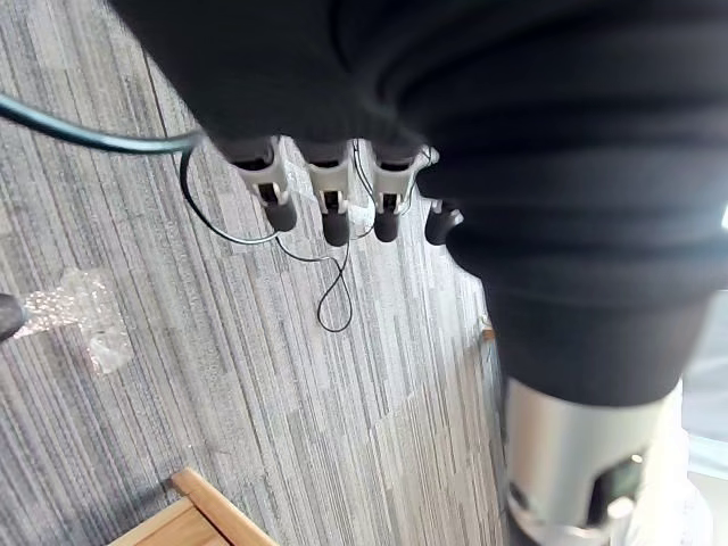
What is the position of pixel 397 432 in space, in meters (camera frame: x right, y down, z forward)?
(0.074, 0.460, 1.061)

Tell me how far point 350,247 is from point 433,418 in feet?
2.33

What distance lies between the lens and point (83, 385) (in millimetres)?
500

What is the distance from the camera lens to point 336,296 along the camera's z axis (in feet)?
2.82

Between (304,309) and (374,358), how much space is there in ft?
0.94

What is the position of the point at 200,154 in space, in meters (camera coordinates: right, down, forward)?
(-0.309, -0.232, 0.612)

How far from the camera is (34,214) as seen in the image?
456 millimetres

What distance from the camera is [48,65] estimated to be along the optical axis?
457 mm

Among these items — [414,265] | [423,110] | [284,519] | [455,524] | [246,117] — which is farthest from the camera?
[455,524]

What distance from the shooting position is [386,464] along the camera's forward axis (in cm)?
103.0

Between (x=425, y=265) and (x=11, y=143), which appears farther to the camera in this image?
(x=425, y=265)

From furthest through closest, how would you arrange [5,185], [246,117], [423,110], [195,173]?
[195,173] > [5,185] > [246,117] > [423,110]

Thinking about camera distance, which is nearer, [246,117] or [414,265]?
[246,117]

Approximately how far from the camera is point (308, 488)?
820 mm

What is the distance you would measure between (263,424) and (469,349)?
0.92 meters

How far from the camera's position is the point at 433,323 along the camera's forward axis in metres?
1.19

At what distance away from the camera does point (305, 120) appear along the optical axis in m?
0.08

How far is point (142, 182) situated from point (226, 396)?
0.41 m

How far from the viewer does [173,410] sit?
1.938 feet

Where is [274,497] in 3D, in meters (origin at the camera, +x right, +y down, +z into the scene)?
(-0.217, 0.468, 0.752)

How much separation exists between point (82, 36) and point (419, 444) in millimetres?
1251

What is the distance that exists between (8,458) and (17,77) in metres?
0.50

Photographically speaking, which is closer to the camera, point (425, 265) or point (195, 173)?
point (195, 173)
